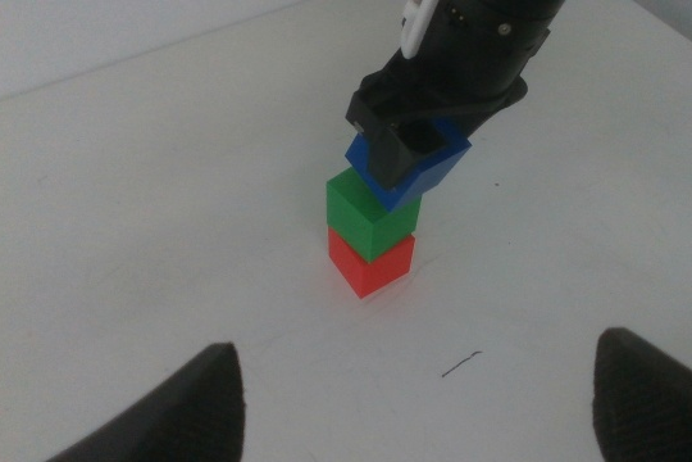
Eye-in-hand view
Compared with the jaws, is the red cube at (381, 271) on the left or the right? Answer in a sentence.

In the photo, the red cube at (381, 271) is found to the left of the gripper.

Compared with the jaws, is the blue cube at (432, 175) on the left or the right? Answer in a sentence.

In the photo, the blue cube at (432, 175) is found to the right of the gripper.

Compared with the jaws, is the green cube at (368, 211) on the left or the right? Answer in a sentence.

In the photo, the green cube at (368, 211) is found to the left of the gripper.

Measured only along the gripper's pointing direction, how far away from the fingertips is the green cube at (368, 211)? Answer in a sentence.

Counting only the direction the gripper points, the green cube at (368, 211) is ahead of the jaw tips by 28.3 cm.

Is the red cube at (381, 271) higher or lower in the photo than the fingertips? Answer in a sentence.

The red cube at (381, 271) is higher in the photo.

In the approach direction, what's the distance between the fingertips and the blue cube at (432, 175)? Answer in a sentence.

To be level with the blue cube at (432, 175), the gripper must still advance 25.5 cm.

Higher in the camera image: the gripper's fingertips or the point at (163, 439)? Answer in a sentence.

The gripper's fingertips are higher in the camera image.

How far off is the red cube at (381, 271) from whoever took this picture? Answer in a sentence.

The red cube at (381, 271) is at a depth of 46.9 cm.

